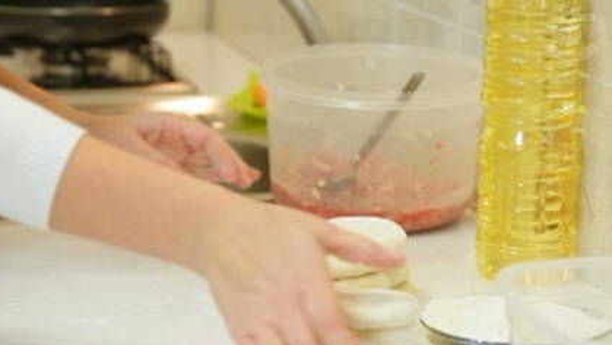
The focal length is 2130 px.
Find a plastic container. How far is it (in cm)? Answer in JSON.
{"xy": [354, 114], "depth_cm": 210.5}
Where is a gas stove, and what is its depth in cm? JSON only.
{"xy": [97, 72], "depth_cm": 294.6}
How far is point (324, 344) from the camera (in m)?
1.578
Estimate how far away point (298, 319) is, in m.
1.572
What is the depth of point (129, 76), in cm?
293.3
